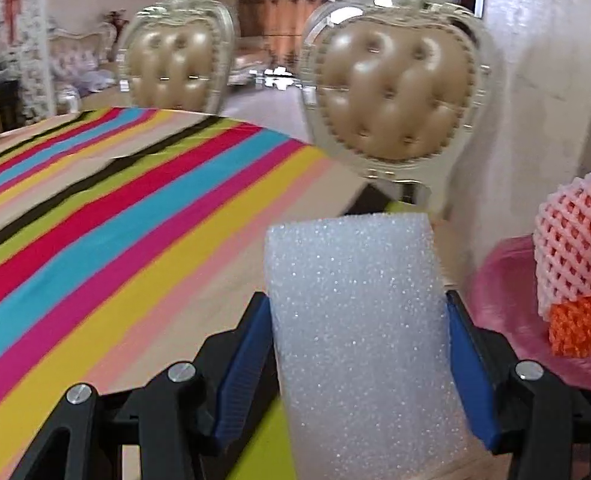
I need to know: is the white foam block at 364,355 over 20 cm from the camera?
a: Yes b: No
b
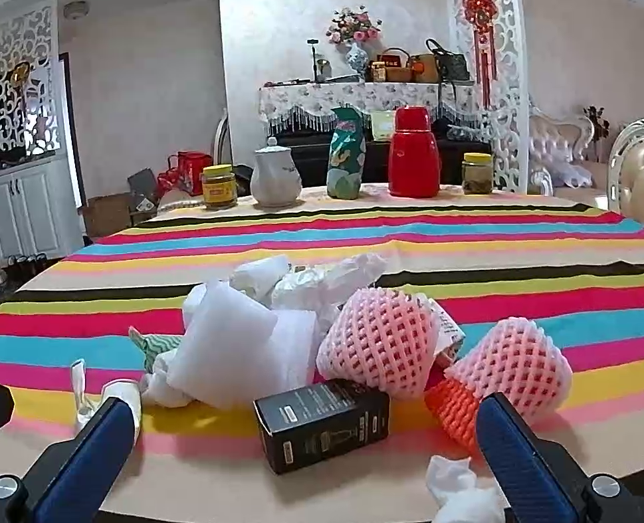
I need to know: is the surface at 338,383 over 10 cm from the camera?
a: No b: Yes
b
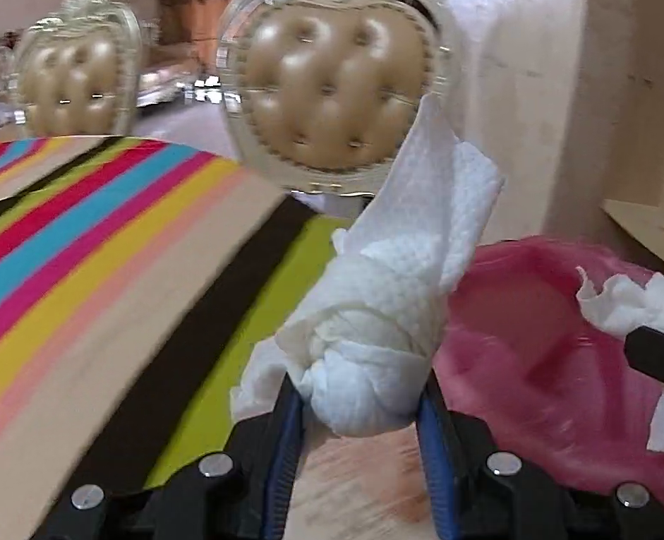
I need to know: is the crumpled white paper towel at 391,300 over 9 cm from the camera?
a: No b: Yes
b
